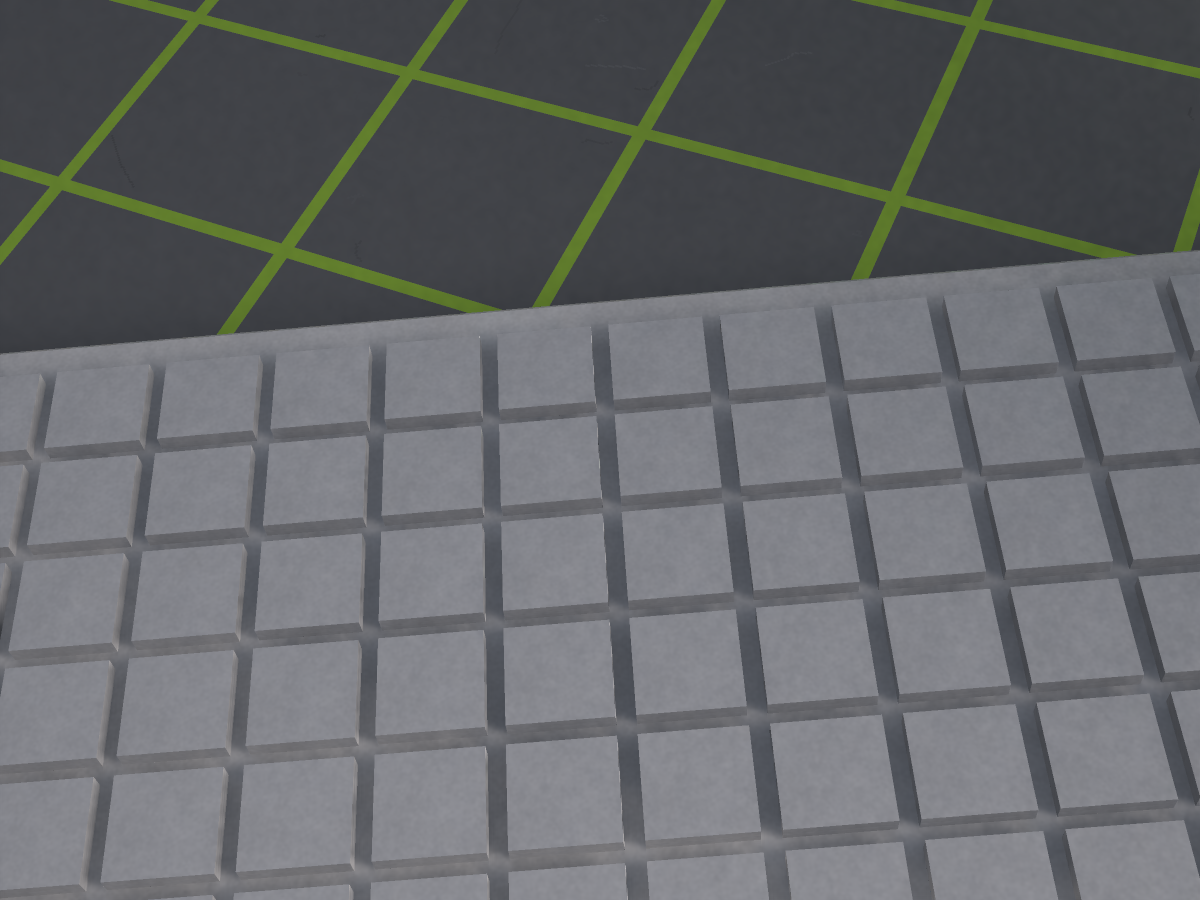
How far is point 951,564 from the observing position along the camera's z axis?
0.808ft

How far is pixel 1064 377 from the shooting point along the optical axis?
26.8 centimetres

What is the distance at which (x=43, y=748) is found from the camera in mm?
239

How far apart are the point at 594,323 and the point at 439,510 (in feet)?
0.152

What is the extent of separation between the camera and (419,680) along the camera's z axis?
0.241 meters

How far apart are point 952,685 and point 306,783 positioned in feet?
0.307

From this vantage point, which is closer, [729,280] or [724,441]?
[724,441]

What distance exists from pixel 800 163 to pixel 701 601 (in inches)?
4.30

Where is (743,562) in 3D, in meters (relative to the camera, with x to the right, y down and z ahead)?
(0.022, 0.017, 0.252)

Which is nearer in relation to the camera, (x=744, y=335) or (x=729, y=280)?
(x=744, y=335)

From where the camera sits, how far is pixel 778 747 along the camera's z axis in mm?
231

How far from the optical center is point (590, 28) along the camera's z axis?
0.346m

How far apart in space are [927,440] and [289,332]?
111 mm

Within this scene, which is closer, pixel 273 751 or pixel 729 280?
pixel 273 751

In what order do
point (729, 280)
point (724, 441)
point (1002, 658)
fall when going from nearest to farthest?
point (1002, 658) → point (724, 441) → point (729, 280)

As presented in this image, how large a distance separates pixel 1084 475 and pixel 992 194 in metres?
0.078

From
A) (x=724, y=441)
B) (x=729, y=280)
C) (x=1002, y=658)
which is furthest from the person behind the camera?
(x=729, y=280)

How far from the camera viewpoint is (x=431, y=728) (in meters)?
0.237

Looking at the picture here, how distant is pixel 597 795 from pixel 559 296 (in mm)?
108

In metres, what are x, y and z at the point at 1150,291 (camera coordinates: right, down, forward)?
(0.092, -0.027, 0.273)

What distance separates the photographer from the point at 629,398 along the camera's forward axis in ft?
0.880

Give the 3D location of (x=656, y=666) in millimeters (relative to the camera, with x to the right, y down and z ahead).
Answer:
(8, 32, 240)

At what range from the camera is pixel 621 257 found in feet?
1.013
